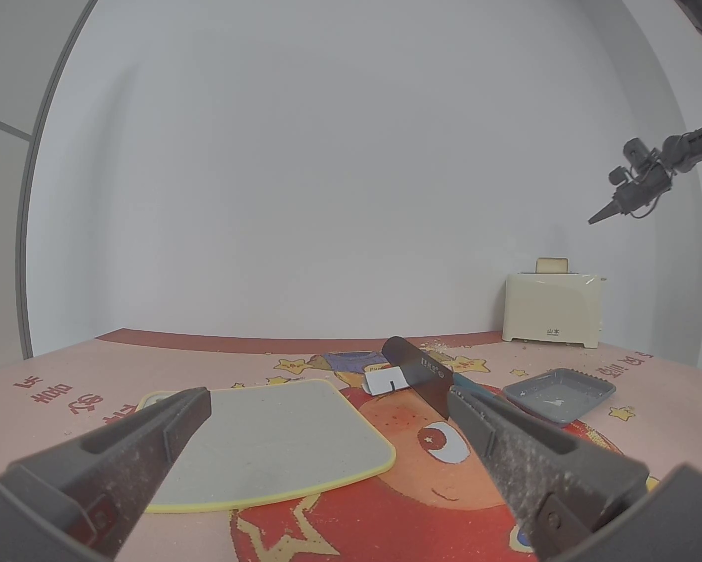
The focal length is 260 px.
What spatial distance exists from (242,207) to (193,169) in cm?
17.1

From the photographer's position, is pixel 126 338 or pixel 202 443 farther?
pixel 126 338

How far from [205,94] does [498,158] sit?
83.2cm

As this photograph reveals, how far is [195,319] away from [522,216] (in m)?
0.91

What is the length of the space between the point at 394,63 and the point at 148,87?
727mm

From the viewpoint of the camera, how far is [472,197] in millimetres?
635

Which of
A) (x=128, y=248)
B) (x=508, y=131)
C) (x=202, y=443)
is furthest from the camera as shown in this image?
(x=508, y=131)

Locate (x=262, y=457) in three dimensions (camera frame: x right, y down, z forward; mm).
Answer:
(-76, 161, 199)

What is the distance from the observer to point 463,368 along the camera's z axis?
0.43m

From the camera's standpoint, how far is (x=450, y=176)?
2.050 ft

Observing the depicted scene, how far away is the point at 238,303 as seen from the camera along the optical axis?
573 millimetres

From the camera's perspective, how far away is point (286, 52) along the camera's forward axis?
54.7 centimetres

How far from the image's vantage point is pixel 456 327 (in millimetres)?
646

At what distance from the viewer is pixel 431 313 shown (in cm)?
63.5

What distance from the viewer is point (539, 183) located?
0.66 meters

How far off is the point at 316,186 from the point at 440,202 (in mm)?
310

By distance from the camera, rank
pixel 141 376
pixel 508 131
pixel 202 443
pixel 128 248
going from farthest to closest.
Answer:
pixel 508 131 → pixel 128 248 → pixel 141 376 → pixel 202 443

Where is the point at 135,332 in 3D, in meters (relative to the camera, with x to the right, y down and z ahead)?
(-0.537, 0.140, 0.516)

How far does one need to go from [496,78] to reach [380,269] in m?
0.72

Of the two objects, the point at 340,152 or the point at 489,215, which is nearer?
the point at 340,152

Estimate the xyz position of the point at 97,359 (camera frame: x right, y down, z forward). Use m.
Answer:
(-0.451, 0.152, 0.327)

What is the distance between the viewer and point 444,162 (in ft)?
2.04

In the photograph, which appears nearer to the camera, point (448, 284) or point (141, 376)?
point (141, 376)
